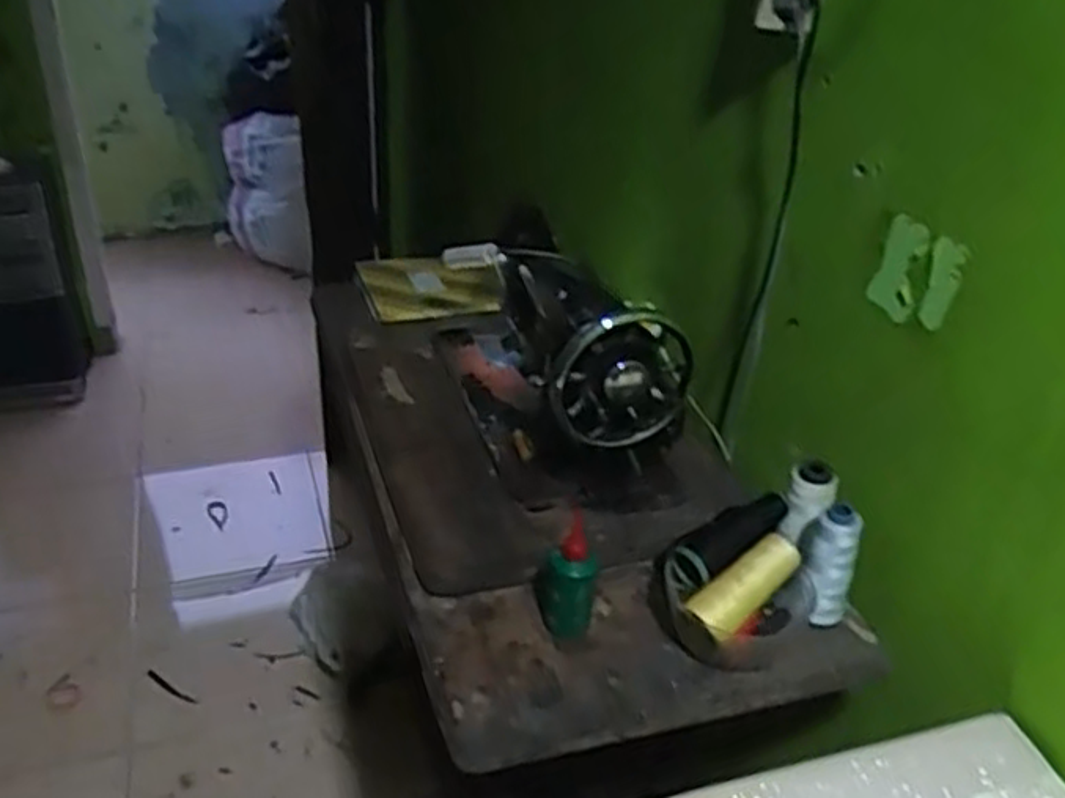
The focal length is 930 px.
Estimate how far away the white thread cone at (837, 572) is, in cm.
80.0
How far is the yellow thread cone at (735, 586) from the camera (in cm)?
78.8
